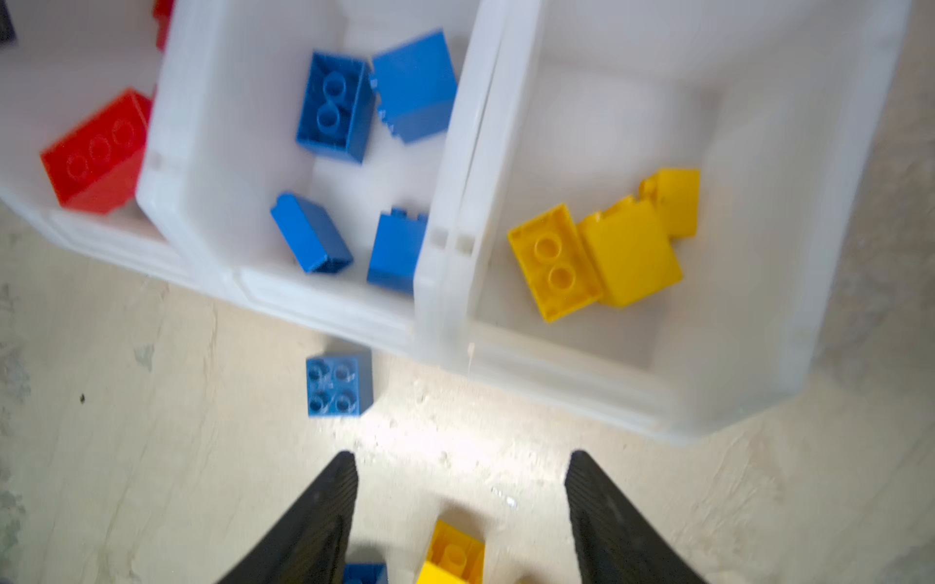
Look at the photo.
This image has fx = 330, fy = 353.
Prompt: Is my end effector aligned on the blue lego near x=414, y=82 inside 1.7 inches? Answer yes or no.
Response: No

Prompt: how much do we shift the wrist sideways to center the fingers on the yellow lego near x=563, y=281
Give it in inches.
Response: Right: 2 inches

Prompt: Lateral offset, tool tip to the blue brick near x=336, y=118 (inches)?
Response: Left: 3 inches

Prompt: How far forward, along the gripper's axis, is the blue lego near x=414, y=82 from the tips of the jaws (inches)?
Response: 5 inches

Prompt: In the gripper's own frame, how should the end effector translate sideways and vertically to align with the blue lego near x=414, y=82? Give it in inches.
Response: Left: 1 inch, up: 4 inches

